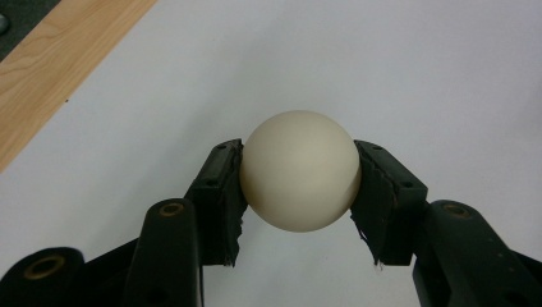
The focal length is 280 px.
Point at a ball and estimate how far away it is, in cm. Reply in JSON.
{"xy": [299, 174], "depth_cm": 8.2}
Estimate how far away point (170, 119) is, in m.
0.22
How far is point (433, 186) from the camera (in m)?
0.20
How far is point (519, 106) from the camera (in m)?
0.21
